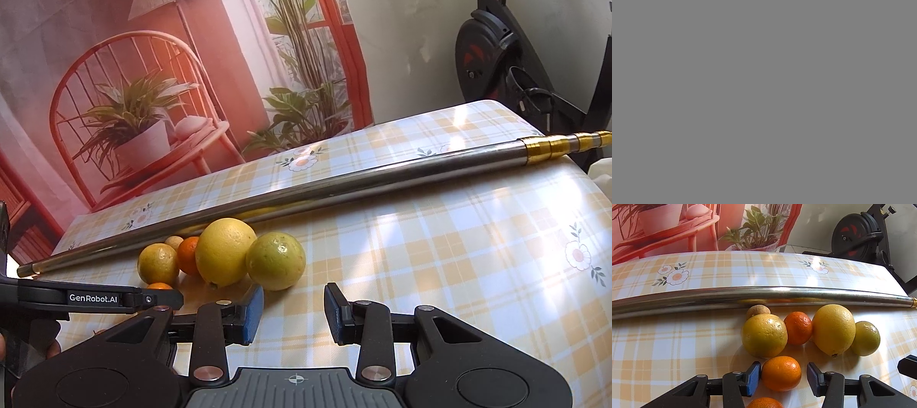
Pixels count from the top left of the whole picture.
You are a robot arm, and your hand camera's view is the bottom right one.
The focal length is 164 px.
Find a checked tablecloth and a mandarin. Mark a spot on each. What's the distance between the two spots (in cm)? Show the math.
Checked tablecloth: pixel (677, 344), depth: about 15.6 cm
Mandarin: pixel (798, 328), depth: about 17.5 cm
Offset in the image plane: about 13.7 cm
Depth offset = 17.5 - 15.6 = 1.9 cm
Straight-line distance = sqrt(offset in the image plane^2 + depth offset^2) = sqrt(13.7^2 + 1.9^2) = 13.8 cm
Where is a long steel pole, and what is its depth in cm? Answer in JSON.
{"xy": [764, 295], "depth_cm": 19.6}
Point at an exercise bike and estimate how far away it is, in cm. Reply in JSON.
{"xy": [858, 235], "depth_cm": 91.7}
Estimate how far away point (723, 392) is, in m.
0.076
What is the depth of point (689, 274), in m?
0.220
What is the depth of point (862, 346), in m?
0.188
